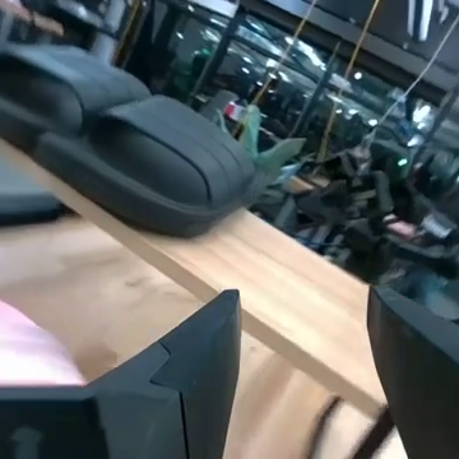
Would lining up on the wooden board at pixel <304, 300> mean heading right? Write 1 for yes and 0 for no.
1
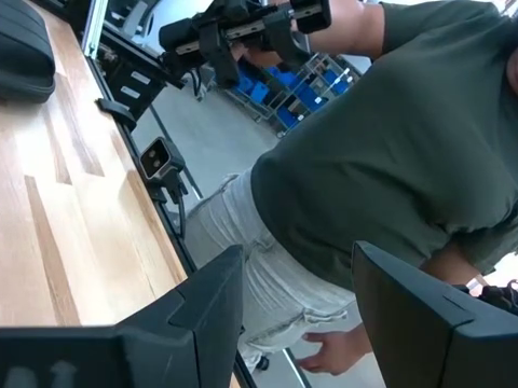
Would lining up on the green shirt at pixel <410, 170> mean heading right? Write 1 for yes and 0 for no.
1
